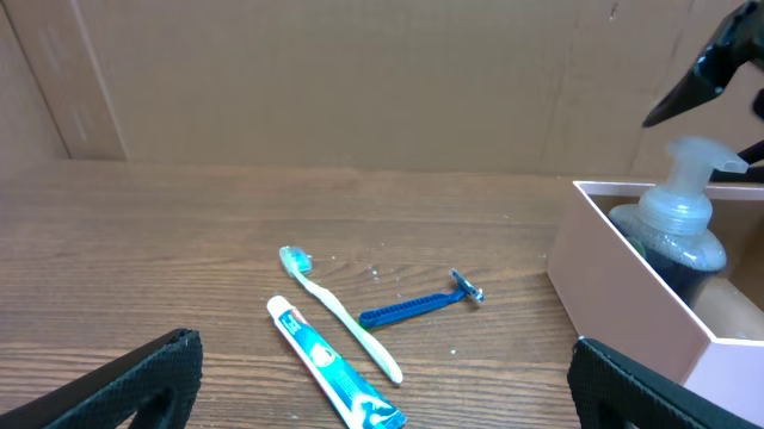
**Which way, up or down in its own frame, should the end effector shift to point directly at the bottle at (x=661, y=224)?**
Down.

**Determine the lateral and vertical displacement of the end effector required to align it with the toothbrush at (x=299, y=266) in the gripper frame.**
Left: 0.083 metres, then down: 0.140 metres.

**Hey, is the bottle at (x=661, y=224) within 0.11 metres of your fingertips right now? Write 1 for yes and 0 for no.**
0

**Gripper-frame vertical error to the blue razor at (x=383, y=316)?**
Down: 0.145 metres.

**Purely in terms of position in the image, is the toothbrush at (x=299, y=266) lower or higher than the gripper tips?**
Higher.

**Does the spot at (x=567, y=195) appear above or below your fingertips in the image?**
Above.

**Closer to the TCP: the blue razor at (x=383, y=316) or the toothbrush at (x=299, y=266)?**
The blue razor.

